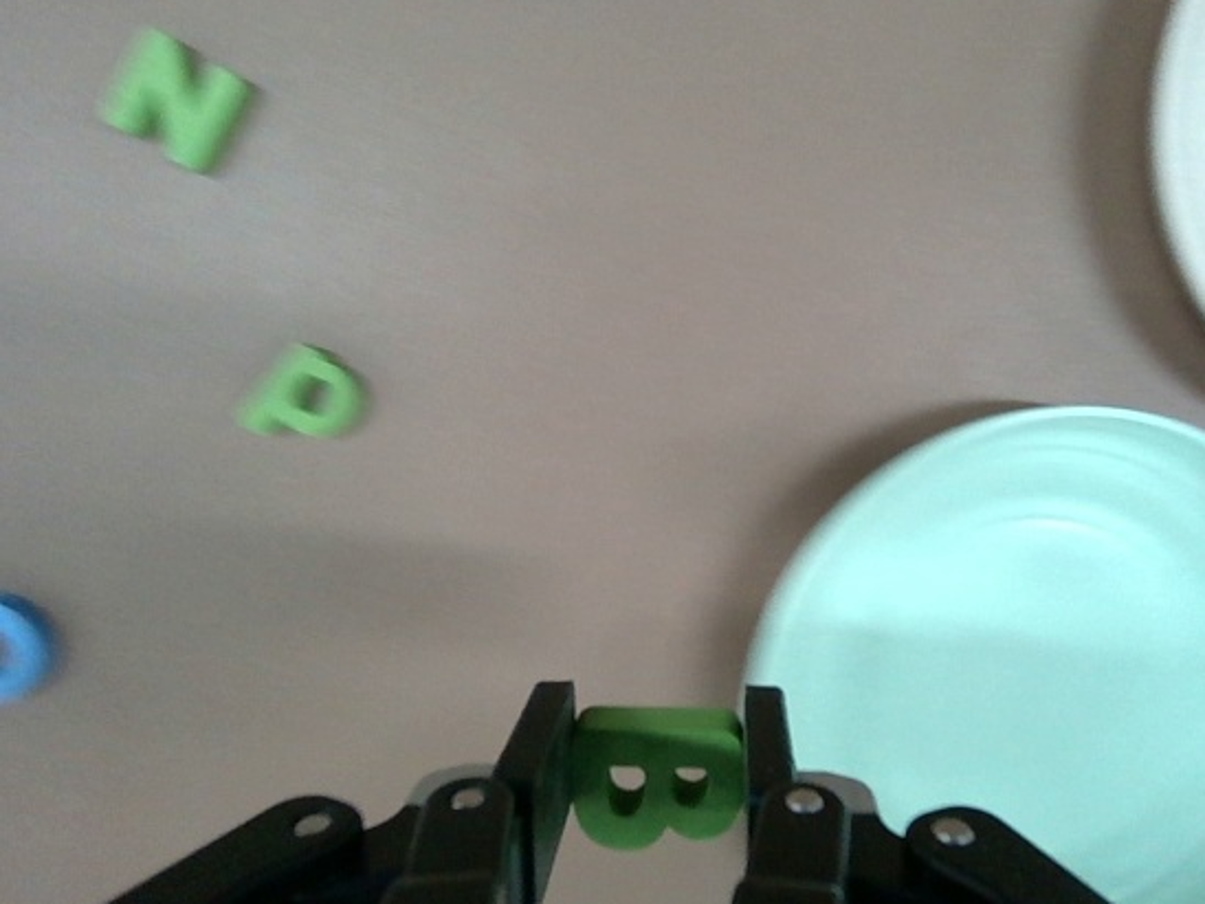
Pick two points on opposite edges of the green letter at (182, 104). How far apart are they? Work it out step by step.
Physical size ≈ 3.8 cm
Edges: (122, 70), (233, 133)
Size in pixels = √((233 − 122)² + (133 − 70)²) = 128 px
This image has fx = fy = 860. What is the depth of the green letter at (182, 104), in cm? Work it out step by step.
Depth = focal length × physical size / size in pixels = 860 × 3.8 / 128 = 25.5 cm
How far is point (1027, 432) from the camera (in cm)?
25.8
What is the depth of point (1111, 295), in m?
0.28
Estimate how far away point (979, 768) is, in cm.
28.2
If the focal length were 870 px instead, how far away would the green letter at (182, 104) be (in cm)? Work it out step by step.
Depth = focal length × physical size / size in pixels = 870 × 3.8 / 128 = 25.8 cm
